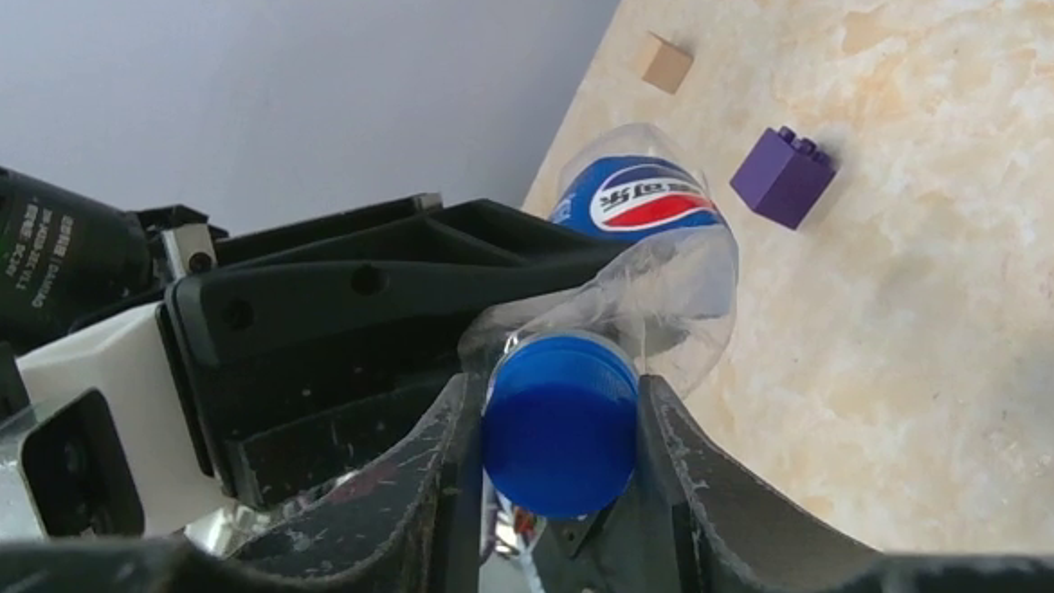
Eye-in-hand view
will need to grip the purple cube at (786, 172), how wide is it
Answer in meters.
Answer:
0.043
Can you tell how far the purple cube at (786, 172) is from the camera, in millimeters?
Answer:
401
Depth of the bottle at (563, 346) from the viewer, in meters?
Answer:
0.150
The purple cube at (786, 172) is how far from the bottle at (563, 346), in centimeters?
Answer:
28.2
